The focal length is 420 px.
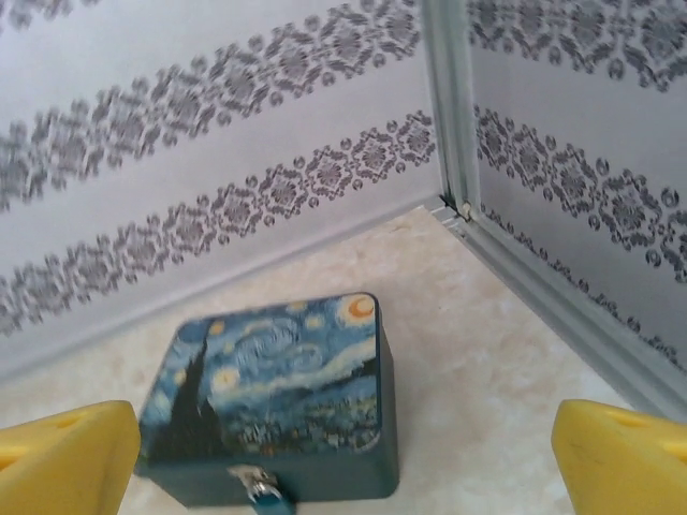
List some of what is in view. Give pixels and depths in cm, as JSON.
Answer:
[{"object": "padlock", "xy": [263, 496], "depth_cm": 27.6}, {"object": "starry-night tin", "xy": [274, 386], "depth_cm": 28.7}]

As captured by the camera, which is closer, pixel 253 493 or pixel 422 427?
pixel 253 493

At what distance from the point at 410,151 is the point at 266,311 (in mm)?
298

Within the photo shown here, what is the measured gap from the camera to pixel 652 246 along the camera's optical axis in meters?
0.32

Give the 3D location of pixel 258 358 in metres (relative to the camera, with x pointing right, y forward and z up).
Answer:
(-0.063, 0.309, -0.071)

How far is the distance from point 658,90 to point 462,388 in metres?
0.24

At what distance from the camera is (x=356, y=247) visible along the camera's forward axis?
0.51 meters

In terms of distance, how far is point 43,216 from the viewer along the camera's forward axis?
43.9 centimetres

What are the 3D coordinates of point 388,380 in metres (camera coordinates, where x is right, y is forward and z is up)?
(0.032, 0.306, -0.086)

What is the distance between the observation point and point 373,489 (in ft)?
0.90

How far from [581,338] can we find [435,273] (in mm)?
147

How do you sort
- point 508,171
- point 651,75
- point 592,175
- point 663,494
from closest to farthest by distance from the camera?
1. point 663,494
2. point 651,75
3. point 592,175
4. point 508,171

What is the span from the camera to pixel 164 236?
49.4 centimetres

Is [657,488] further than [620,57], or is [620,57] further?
[620,57]

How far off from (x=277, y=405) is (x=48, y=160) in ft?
1.13

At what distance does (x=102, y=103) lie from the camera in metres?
0.40

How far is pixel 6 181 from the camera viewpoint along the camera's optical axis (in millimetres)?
412

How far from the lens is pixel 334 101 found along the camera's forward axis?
0.47 metres
